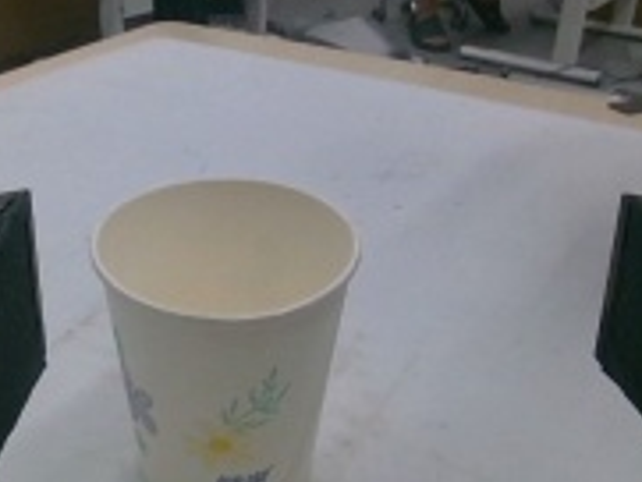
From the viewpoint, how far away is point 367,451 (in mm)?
251

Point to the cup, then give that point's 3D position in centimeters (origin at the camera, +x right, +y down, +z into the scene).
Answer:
(228,338), at (-2.2, 2.2, 17.6)

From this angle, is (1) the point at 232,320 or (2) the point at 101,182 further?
(2) the point at 101,182

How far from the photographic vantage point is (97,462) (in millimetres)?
238

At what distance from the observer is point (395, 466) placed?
9.73 inches

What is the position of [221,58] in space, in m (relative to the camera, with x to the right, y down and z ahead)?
(-0.083, -0.151, 0.631)

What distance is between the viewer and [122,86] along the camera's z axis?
0.554 m

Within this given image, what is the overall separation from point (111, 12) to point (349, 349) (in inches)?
86.87

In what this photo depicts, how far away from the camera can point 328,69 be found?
0.620 metres

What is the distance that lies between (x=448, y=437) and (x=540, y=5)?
3.616m

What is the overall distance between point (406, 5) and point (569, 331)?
123.99 inches

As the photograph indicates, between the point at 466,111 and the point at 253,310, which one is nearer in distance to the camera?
the point at 253,310

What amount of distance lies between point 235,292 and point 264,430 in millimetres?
53

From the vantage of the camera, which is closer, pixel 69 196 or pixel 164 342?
pixel 164 342

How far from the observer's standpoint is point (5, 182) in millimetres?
402

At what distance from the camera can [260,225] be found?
0.234m

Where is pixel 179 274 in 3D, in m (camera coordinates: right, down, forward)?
(-0.043, 0.010, 0.231)

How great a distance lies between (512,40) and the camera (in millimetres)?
3144
